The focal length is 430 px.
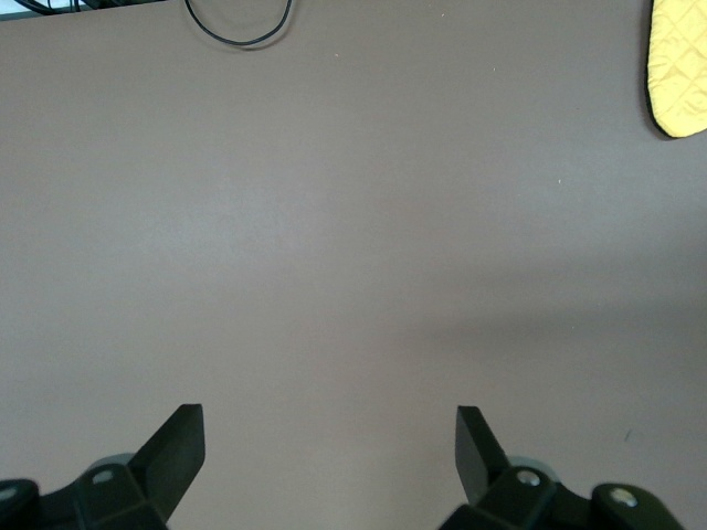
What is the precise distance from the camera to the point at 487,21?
1.923ft

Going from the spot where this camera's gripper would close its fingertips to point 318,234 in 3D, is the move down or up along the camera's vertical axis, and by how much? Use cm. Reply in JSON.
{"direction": "up", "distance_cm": 11.2}

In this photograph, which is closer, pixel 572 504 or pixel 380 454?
pixel 572 504

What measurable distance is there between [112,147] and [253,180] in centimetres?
21.2

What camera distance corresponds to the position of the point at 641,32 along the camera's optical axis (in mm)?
580

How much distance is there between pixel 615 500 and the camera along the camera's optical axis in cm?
9.5

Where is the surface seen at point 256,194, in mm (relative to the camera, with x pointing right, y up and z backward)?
(-142, 107, -609)

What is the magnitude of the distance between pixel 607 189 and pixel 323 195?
0.40 metres

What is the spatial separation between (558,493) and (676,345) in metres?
0.65

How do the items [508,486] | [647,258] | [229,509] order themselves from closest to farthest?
1. [508,486]
2. [647,258]
3. [229,509]

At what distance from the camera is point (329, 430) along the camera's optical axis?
0.62m

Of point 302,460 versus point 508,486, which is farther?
point 302,460

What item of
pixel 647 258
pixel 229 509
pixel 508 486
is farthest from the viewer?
pixel 229 509

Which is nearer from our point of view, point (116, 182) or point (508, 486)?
point (508, 486)

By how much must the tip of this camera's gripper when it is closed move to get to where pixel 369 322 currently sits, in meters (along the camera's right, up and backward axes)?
(0.028, -0.014, -0.449)

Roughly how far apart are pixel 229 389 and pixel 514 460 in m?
0.43

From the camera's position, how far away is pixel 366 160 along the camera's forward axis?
0.60 meters

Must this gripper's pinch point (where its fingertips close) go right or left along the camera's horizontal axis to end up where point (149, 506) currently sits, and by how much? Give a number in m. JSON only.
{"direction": "left", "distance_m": 0.032}

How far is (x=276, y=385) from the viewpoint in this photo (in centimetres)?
62.4

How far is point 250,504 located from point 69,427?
0.970 ft

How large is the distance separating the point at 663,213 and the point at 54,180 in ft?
2.85

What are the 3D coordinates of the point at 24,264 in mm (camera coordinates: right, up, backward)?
(-490, 8, -626)

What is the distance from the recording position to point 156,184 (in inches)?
24.14

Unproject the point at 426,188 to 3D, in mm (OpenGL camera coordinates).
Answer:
(98, 114, -600)

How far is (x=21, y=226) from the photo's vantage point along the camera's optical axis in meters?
0.62

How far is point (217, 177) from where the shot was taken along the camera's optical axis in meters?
0.61

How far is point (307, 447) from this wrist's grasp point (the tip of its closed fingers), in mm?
509
